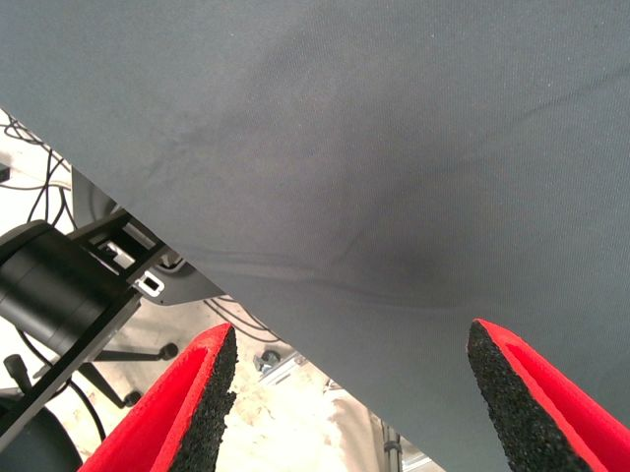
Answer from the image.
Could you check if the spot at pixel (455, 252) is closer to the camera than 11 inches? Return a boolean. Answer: true
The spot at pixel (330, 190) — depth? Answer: about 8.6 inches
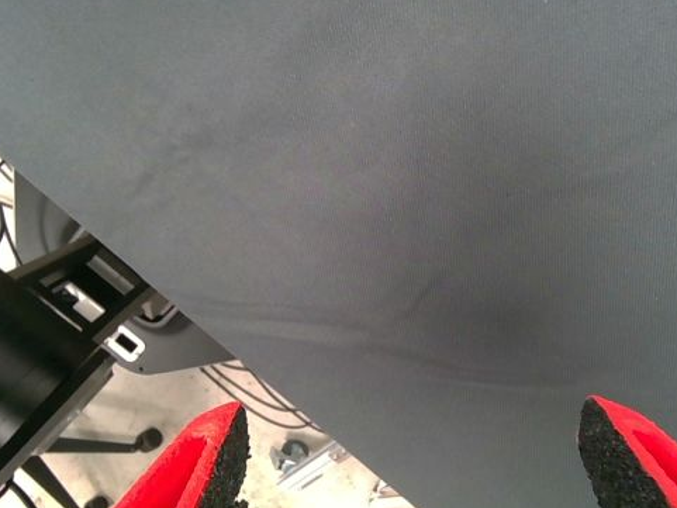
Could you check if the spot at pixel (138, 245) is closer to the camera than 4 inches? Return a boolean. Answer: false
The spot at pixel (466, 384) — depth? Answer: about 9.6 inches
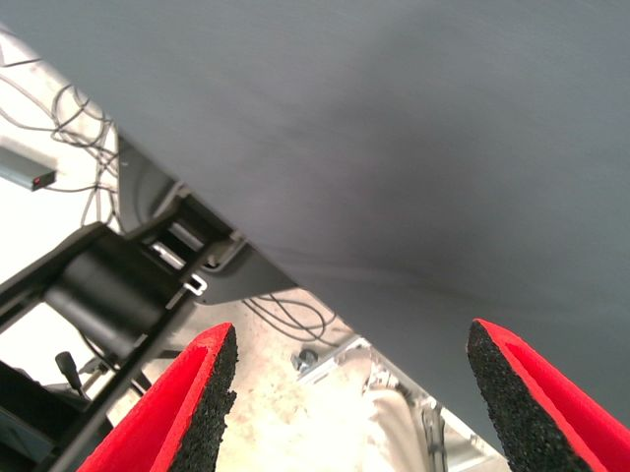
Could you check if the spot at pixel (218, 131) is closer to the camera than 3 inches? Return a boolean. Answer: false
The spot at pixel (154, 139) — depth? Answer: about 8.2 inches
